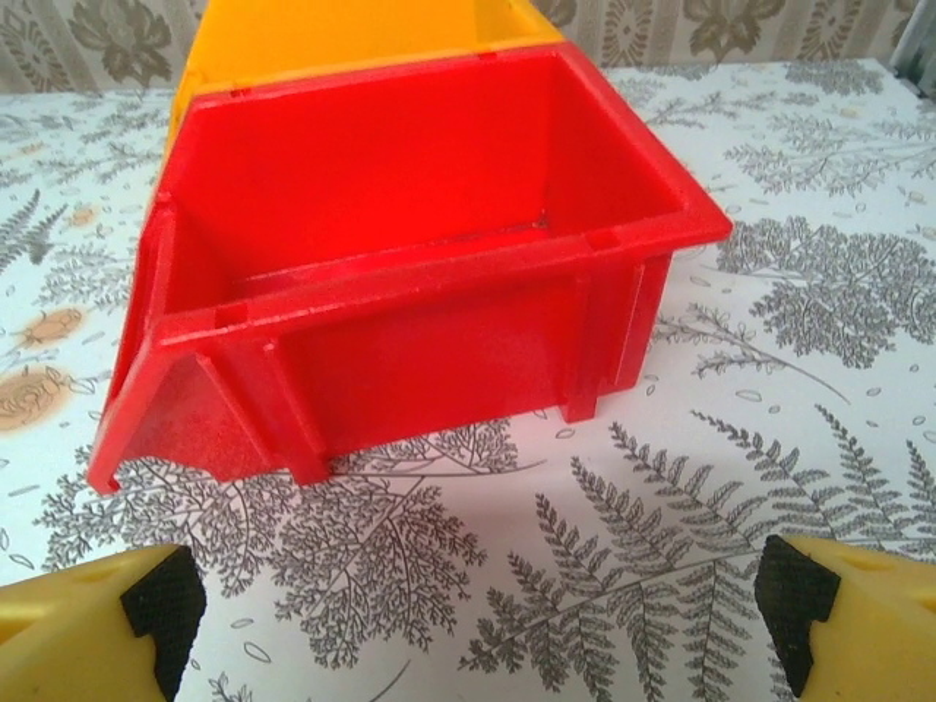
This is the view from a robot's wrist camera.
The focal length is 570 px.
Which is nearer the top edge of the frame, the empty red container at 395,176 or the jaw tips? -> the empty red container at 395,176
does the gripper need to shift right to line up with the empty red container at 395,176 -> no
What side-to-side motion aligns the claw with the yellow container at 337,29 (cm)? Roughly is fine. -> 7 centimeters to the left
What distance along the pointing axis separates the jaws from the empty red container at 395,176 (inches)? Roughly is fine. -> 7 inches
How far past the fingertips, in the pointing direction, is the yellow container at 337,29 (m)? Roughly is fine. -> 0.27 meters
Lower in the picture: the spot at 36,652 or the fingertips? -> the spot at 36,652
